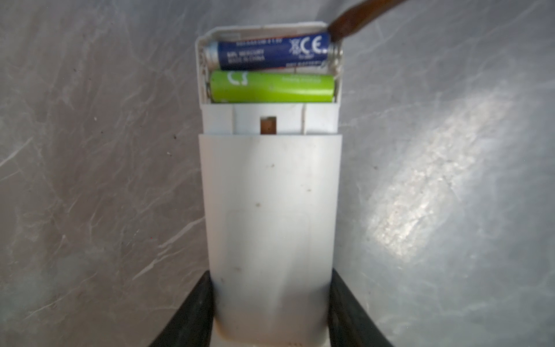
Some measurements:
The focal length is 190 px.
Q1. The blue cylindrical battery at 311,49: how long?
a) 0.020 meters b) 0.047 meters c) 0.030 meters d) 0.072 meters
A1. b) 0.047 meters

Q2. Report the longest visible dimension of the green cylindrical battery at 234,86.
a) 0.027 meters b) 0.010 meters c) 0.016 meters d) 0.043 meters
A2. d) 0.043 meters

Q3. What depth does the camera see the green cylindrical battery at 234,86 at?
a) 0.018 meters b) 0.034 meters c) 0.067 meters
A3. c) 0.067 meters

Q4. Depth of the blue cylindrical battery at 311,49 from the viewer?
a) 0.066 meters b) 0.033 meters
A4. a) 0.066 meters

